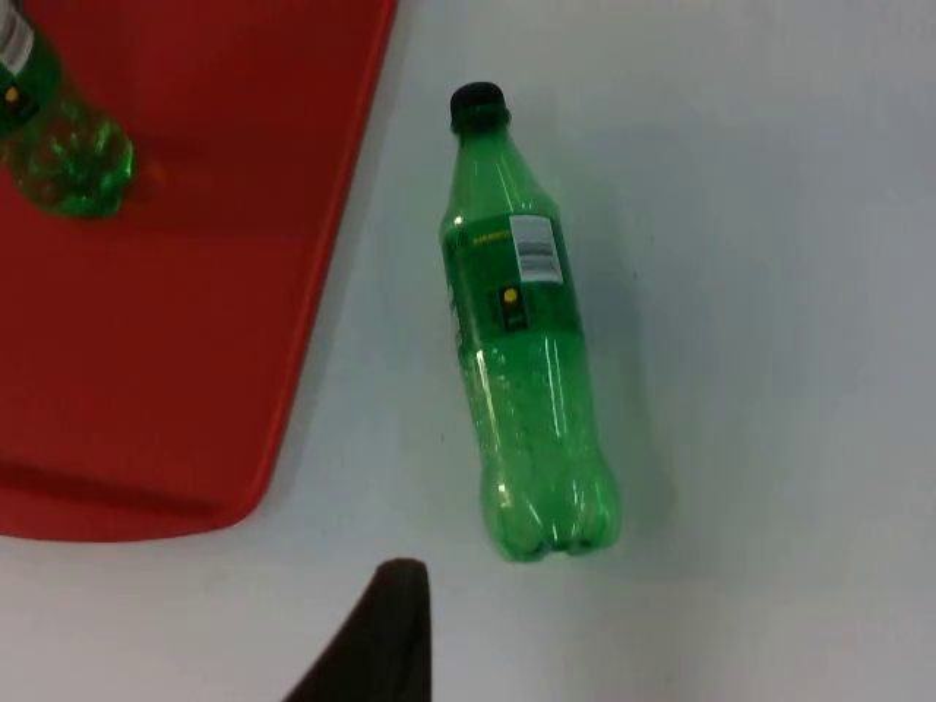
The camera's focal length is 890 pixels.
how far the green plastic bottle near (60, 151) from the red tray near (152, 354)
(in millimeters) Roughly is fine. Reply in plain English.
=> roughly 109 mm
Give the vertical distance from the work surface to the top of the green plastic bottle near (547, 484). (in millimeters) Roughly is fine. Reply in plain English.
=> Its top is 58 mm up.
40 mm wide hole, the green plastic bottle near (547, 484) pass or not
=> No
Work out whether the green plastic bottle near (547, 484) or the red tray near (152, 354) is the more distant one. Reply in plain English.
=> Farther: the red tray
